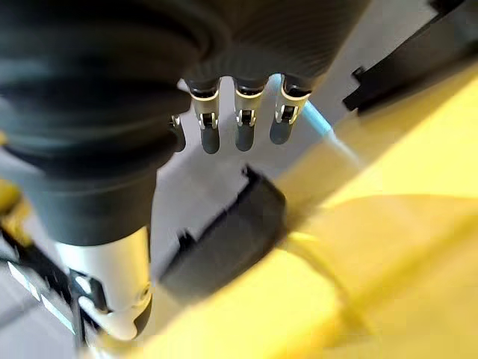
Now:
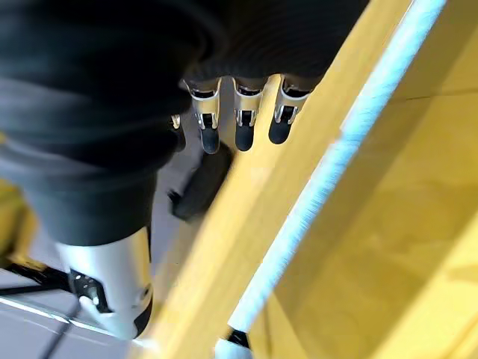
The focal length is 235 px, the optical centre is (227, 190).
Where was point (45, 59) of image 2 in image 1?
on the gripper
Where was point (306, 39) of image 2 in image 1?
on the gripper
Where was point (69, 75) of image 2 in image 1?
on the gripper
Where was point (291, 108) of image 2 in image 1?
on the gripper
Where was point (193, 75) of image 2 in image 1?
on the gripper
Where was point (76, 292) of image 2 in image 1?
on the gripper
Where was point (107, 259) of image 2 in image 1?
on the gripper
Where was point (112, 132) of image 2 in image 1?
on the gripper
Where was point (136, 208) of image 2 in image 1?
on the gripper
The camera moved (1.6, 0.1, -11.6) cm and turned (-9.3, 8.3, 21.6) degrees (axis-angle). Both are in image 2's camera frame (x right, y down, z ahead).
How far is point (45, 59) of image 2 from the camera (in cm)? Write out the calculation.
Match in image 1: it moves with the camera, so can't triangulate
Depth ≈ 4.1 cm
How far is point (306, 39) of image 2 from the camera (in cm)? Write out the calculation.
Match in image 1: it moves with the camera, so can't triangulate
Depth ≈ 7.0 cm
